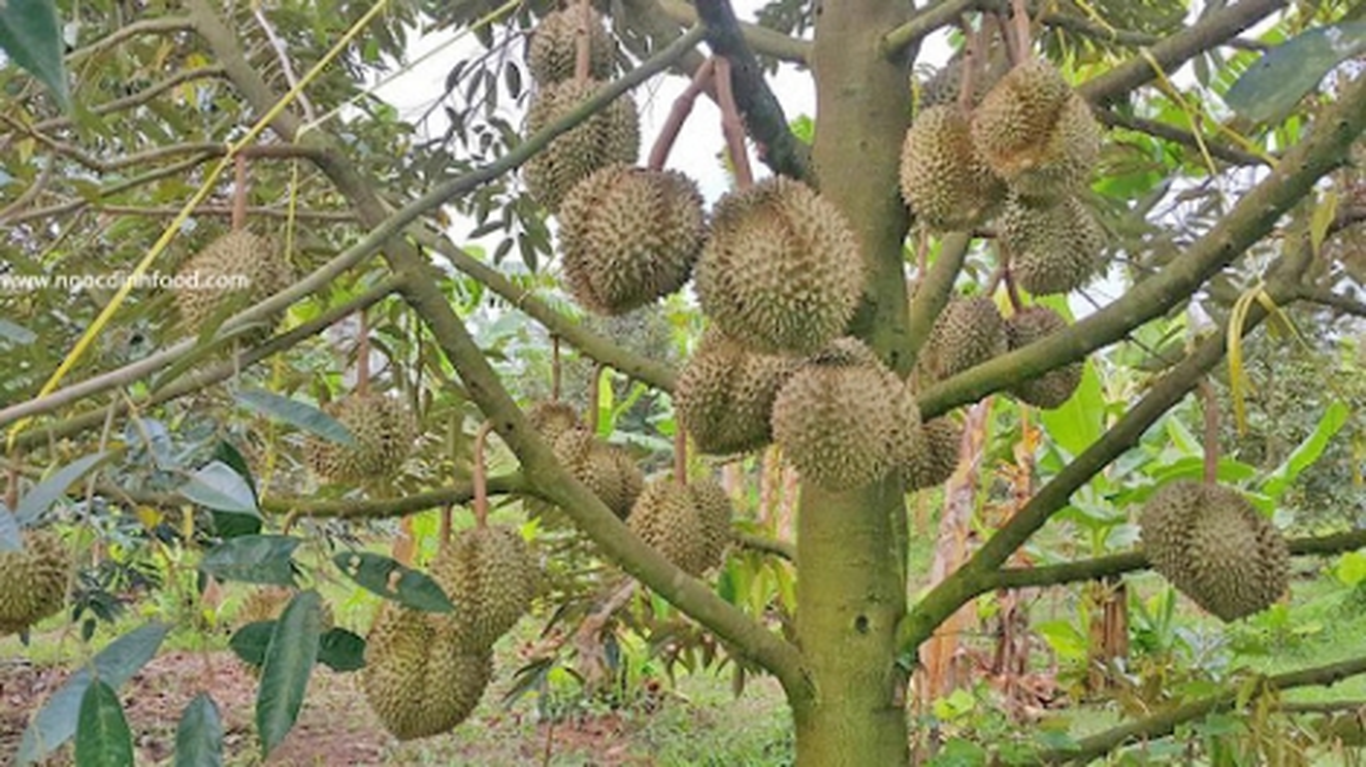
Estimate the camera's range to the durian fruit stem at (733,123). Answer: approx. 2.32m
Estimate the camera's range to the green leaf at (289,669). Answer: approx. 1.92m
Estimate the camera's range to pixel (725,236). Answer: approx. 2.39m
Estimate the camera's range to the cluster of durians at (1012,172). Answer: approx. 2.54m
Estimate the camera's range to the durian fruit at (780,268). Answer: approx. 2.31m
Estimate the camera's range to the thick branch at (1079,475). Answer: approx. 2.76m
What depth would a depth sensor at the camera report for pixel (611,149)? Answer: approx. 2.58m
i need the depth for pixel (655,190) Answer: approx. 2.38m
